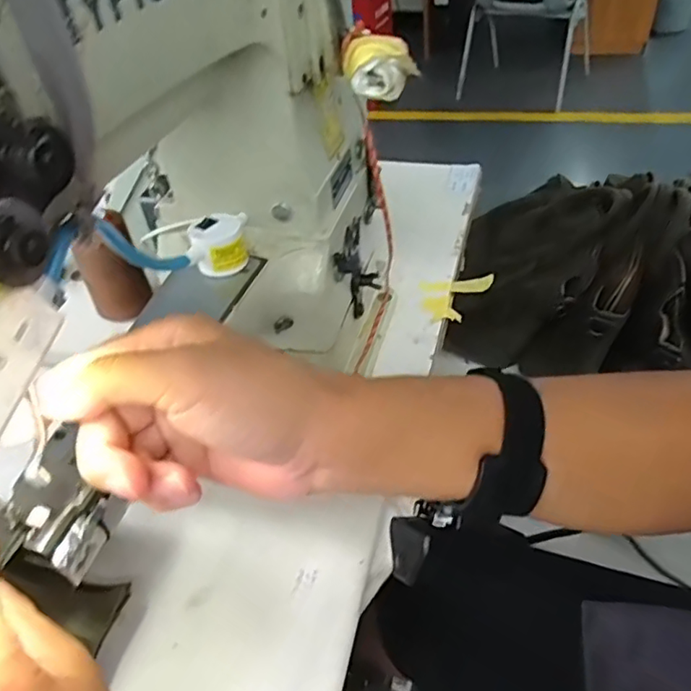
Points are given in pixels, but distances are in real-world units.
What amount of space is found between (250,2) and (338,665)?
1.263 feet

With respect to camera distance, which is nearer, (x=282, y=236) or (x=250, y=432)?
(x=250, y=432)

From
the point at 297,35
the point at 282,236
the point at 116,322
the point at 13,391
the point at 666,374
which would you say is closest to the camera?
the point at 13,391

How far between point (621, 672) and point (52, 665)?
40.3cm

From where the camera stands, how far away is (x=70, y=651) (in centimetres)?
24.0

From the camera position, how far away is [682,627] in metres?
0.434

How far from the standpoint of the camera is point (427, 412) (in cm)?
25.6

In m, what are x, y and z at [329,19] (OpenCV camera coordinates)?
(-0.010, -0.210, 0.375)

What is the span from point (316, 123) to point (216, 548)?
0.307m

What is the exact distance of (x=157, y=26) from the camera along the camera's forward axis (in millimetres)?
256

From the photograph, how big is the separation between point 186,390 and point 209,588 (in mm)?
217

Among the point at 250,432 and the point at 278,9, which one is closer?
the point at 250,432

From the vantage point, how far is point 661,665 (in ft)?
1.393

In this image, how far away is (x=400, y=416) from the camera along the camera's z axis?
9.98 inches

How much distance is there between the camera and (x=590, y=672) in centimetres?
44.6

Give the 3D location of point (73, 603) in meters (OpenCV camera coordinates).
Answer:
(-0.163, 0.154, 0.347)

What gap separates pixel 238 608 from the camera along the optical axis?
1.220ft

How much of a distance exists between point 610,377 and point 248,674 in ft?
0.896

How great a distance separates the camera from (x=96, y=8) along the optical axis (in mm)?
221

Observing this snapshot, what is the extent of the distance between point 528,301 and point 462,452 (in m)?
0.472

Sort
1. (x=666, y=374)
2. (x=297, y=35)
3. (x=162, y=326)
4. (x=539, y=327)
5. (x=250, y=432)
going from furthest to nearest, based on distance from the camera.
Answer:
(x=539, y=327) → (x=297, y=35) → (x=666, y=374) → (x=162, y=326) → (x=250, y=432)

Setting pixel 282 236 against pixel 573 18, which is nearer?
pixel 282 236

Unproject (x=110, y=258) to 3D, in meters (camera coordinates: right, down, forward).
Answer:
(-0.233, -0.087, 0.579)
